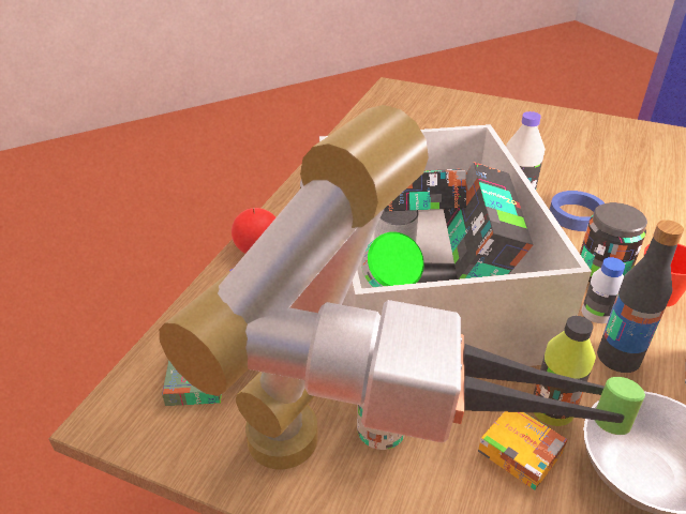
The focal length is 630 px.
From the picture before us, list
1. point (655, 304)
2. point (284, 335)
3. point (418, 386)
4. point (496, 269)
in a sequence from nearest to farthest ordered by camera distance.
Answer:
point (418, 386) → point (284, 335) → point (655, 304) → point (496, 269)

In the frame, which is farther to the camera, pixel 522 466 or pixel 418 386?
pixel 522 466

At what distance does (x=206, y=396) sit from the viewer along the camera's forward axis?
0.840m

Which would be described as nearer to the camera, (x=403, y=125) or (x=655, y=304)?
(x=403, y=125)

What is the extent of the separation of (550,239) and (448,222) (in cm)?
17.2

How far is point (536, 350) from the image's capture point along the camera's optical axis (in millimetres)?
879

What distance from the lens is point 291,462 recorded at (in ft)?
2.499

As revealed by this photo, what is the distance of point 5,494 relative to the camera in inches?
62.39

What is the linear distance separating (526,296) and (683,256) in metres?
0.354

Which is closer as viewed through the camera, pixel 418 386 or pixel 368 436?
pixel 418 386

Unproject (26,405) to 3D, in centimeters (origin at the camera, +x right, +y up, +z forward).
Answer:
(-89.7, -42.1, 179.8)

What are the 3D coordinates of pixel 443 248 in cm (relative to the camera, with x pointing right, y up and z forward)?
(17.4, 1.4, 110.3)

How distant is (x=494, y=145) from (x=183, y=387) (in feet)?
2.074

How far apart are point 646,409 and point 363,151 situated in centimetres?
58.0

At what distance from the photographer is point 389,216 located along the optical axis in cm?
108.7

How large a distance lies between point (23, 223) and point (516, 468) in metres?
2.296

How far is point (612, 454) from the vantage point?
2.561 ft

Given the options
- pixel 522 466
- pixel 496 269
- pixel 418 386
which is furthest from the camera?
pixel 496 269

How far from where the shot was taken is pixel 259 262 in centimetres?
46.2

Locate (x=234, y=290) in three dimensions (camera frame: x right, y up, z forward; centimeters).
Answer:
(-7.9, -2.5, 46.4)

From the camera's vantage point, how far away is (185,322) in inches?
17.65

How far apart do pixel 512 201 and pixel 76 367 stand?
4.887ft

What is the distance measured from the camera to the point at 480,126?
109.9 centimetres
